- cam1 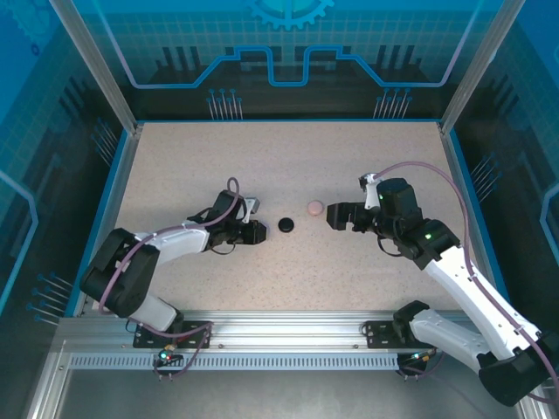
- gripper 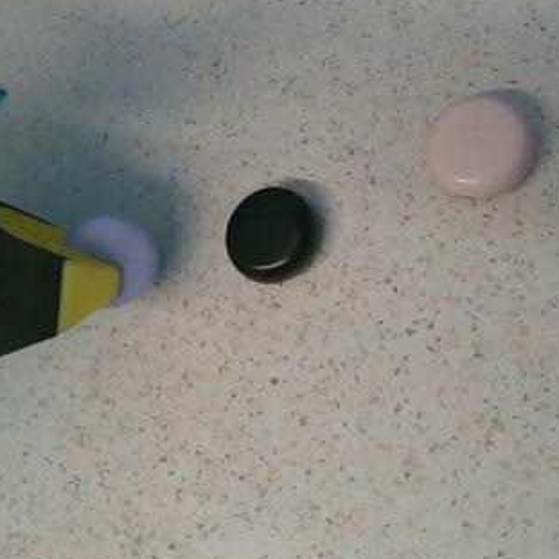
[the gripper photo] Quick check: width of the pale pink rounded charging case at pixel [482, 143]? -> 5.0 cm
